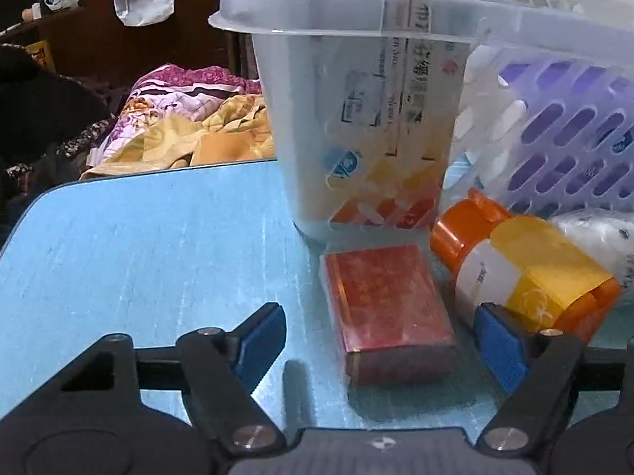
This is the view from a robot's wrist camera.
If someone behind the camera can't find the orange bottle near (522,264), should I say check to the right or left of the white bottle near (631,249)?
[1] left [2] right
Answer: 1
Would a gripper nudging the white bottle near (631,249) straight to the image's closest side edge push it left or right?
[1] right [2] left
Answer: 1
